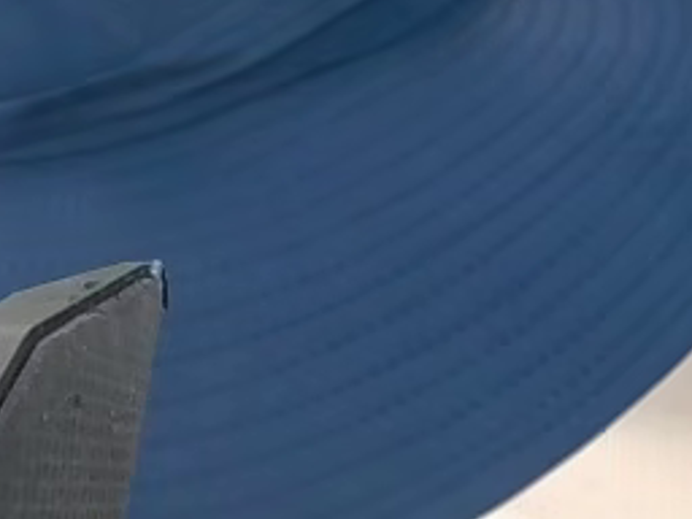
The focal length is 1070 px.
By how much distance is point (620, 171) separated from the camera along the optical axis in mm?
192

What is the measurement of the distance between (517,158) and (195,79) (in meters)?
0.072

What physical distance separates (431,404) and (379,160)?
0.061 m

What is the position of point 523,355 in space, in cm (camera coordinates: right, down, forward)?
(2.7, 1.5, 16.3)

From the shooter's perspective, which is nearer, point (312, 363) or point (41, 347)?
point (41, 347)

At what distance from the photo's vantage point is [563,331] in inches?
6.52

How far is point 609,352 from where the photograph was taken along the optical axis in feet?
0.528

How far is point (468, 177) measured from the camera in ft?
0.644

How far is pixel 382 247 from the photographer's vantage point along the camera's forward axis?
0.186 meters

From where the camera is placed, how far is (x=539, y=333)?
0.166 meters

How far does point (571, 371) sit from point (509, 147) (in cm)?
5.8

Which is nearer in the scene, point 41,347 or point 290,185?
point 41,347

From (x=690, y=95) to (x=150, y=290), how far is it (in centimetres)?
14.0

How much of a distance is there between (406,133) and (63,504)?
140 millimetres

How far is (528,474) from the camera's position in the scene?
0.147 m

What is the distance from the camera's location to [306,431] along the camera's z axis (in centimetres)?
15.7

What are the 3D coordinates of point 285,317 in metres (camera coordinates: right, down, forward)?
(-0.010, 0.009, 0.176)

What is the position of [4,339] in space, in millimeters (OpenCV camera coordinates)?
(-24, 6, 79)

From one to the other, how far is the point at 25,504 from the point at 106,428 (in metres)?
0.017

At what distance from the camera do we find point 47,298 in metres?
0.091
